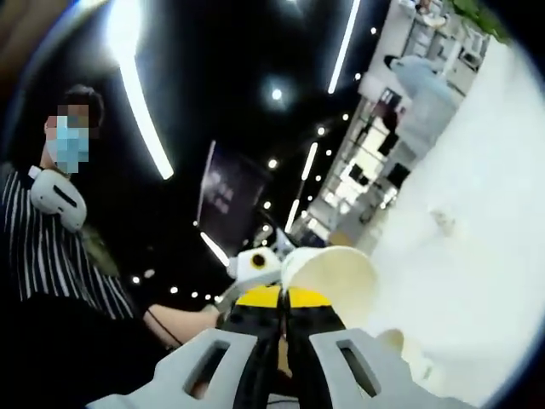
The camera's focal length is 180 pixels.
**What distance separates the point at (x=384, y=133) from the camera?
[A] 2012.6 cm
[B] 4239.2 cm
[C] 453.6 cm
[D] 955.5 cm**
[C]

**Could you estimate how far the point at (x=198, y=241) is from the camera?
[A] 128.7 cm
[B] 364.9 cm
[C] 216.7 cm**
[B]

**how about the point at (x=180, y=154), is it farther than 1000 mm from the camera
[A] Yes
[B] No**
[A]

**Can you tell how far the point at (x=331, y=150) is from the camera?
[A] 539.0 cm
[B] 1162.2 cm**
[A]

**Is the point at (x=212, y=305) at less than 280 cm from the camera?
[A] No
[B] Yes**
[A]

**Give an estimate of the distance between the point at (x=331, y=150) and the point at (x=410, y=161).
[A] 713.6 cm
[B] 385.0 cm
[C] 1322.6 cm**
[B]

